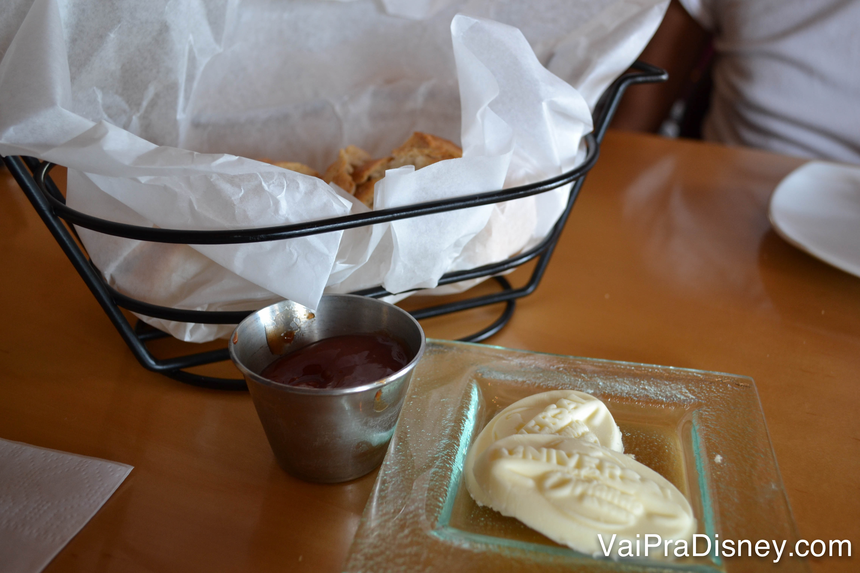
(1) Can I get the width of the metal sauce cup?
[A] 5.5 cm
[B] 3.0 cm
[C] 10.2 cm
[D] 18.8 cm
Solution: [A]
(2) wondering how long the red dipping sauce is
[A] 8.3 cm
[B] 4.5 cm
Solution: [B]
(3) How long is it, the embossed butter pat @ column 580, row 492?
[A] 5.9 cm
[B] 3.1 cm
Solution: [A]
